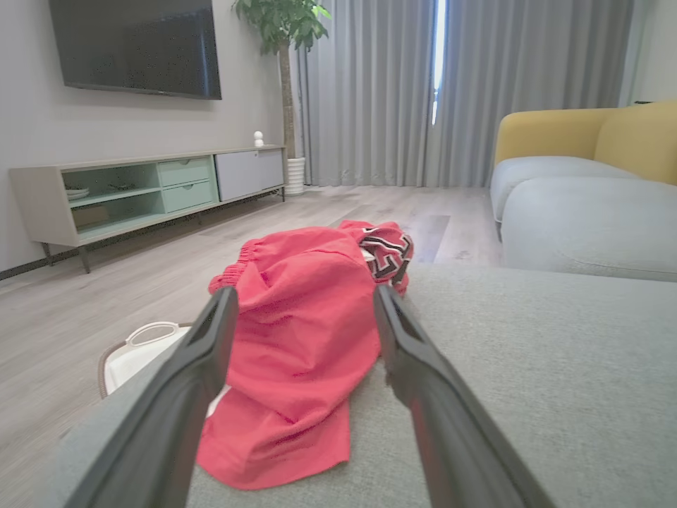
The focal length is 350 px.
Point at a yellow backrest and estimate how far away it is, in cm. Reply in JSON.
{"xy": [650, 131], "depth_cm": 152.3}
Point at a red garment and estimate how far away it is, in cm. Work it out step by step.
Location: (305, 348)
Edges: (282, 483), (300, 229)
Size in pixels = √((300 − 282)² + (483 − 229)²) = 255 px
Physical size ≈ 20.0 cm
Distance from the camera = focal length × physical size ÷ size in pixels = 350 × 20.0 ÷ 255 = 27.5 cm
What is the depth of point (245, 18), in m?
2.862
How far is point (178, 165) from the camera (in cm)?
204.0
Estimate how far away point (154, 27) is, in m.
2.021
